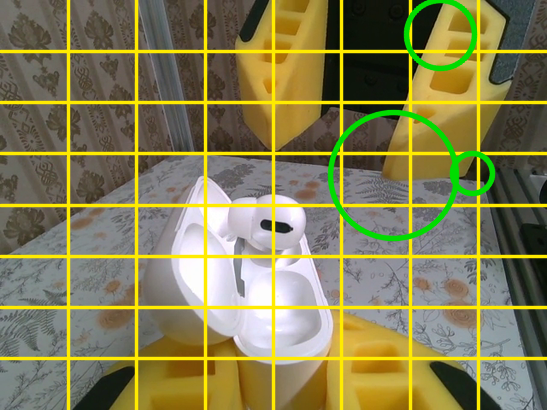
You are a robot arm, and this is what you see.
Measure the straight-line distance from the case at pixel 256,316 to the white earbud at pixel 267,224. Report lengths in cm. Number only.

2.3

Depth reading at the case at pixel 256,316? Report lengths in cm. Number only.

7.7

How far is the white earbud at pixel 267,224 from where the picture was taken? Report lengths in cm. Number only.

8.8

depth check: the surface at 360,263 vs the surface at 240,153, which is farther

surface at 240,153

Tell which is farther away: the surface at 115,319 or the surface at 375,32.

surface at 115,319

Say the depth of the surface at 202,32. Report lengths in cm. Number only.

74.0

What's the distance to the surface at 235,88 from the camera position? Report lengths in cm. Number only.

77.9

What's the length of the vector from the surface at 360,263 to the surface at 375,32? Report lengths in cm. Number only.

34.8

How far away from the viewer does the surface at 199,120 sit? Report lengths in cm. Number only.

86.3

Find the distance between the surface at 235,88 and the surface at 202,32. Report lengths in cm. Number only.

13.9

